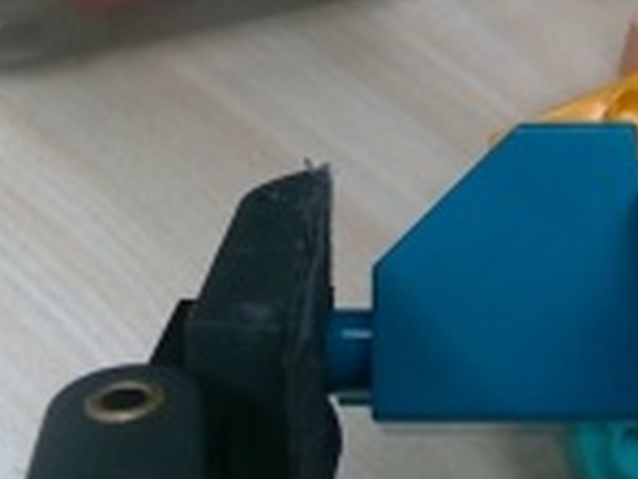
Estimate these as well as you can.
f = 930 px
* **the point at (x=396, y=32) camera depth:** 18.9 cm
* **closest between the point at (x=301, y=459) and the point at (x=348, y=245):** the point at (x=301, y=459)
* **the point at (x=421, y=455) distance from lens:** 16.0 cm
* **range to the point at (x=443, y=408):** 8.8 cm
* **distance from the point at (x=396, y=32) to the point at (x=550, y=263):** 10.7 cm
